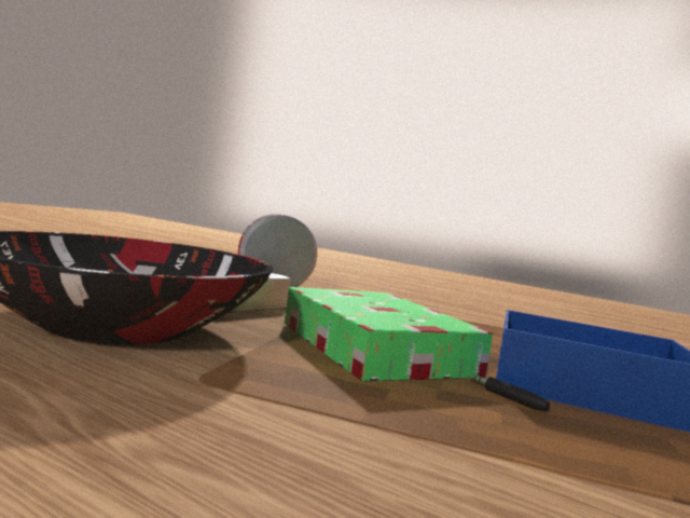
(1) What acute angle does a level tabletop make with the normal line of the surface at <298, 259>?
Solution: 0°
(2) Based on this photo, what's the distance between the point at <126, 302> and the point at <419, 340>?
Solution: 6.5 inches
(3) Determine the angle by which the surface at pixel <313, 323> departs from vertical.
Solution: 0°
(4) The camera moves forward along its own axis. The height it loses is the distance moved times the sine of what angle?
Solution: 5°
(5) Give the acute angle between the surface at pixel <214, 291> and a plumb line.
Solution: 31°
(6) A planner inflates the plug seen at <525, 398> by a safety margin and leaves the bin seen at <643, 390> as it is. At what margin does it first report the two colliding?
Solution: 0.2 inches
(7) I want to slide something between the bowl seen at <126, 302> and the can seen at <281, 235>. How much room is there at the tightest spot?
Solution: 4.3 inches
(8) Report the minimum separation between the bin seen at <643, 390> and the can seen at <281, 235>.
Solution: 9.2 inches
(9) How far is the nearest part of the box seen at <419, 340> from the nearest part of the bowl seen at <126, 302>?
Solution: 1.2 inches
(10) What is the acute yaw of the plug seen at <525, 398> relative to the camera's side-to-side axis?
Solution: 50°
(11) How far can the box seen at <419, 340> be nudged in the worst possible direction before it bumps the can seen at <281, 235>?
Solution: 5.4 inches
